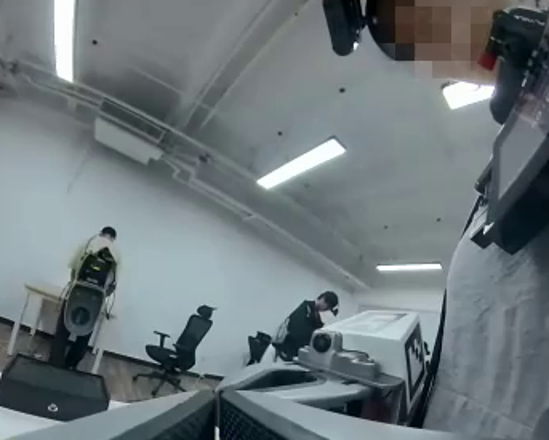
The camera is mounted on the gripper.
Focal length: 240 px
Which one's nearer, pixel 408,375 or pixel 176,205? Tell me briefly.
Should be pixel 408,375.

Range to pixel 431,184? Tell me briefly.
It's about 349 centimetres away.

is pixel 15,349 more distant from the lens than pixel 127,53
no

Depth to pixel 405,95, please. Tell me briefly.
It's about 250 centimetres away.

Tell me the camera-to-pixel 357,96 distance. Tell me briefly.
269 centimetres or so.

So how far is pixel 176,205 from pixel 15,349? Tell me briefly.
About 291 centimetres apart.

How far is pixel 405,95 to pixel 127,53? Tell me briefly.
Around 304 centimetres.

